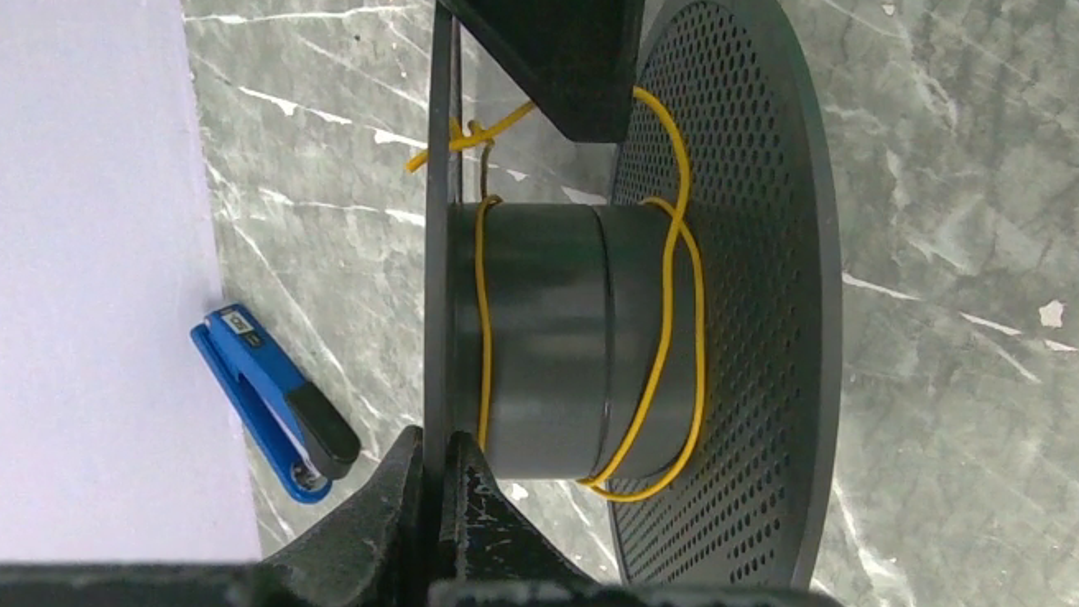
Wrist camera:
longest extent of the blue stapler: 0.143 metres
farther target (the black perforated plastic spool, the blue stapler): The blue stapler
